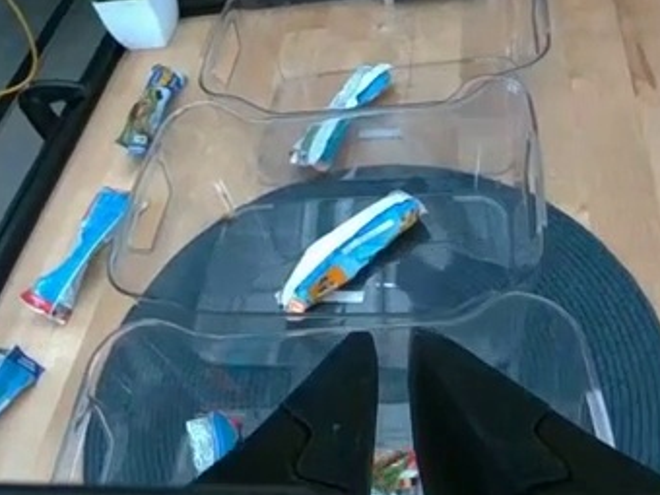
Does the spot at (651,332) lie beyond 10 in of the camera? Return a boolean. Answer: true
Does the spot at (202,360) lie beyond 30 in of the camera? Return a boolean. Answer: false
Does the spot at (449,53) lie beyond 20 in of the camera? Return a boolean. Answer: true
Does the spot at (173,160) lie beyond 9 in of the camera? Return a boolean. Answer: true
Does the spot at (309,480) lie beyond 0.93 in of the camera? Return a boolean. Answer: true
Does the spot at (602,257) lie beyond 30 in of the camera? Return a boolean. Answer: false
